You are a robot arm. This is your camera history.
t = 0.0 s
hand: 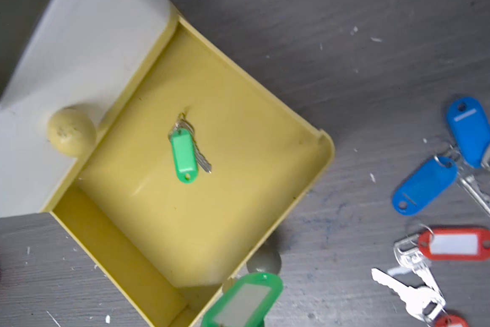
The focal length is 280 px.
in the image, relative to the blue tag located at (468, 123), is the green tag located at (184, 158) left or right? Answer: Left
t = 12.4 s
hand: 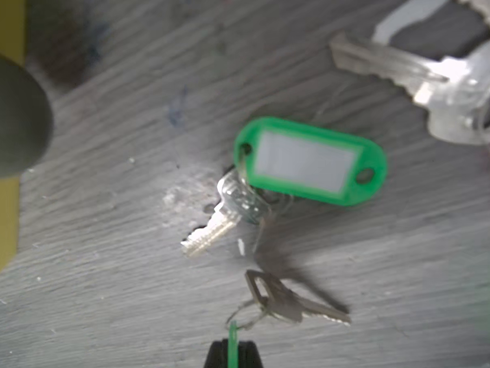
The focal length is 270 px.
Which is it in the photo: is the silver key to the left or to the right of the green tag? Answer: Right
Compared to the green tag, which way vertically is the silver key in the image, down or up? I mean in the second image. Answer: Up
